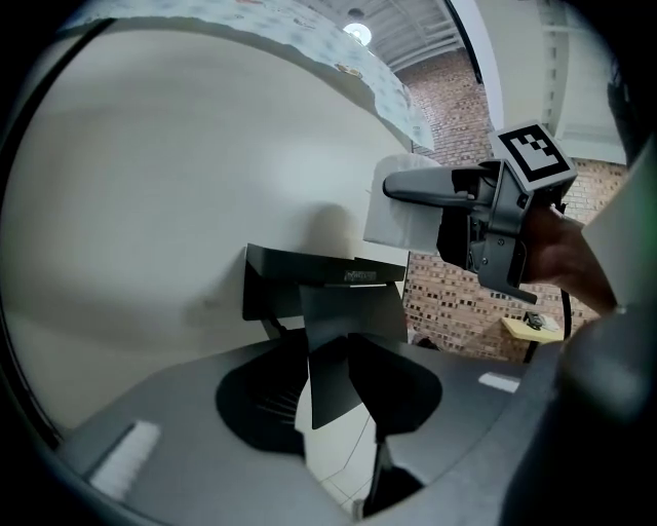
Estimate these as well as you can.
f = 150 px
Prompt: closer to camera: the roll at pixel (396, 211) or pixel (339, 255)? Use a full sentence.
Response: Of the roll at pixel (396, 211) and pixel (339, 255), the one in front from the camera's view is the roll at pixel (396, 211).

Prompt: closer to camera: pixel (272, 207) or pixel (415, 214)? Use a full sentence.
Response: Of pixel (272, 207) and pixel (415, 214), the one in front from the camera's view is pixel (415, 214).

Prompt: closer to camera: pixel (211, 224) or pixel (462, 307)? Use a full sentence.
Response: Of pixel (211, 224) and pixel (462, 307), the one in front from the camera's view is pixel (211, 224).

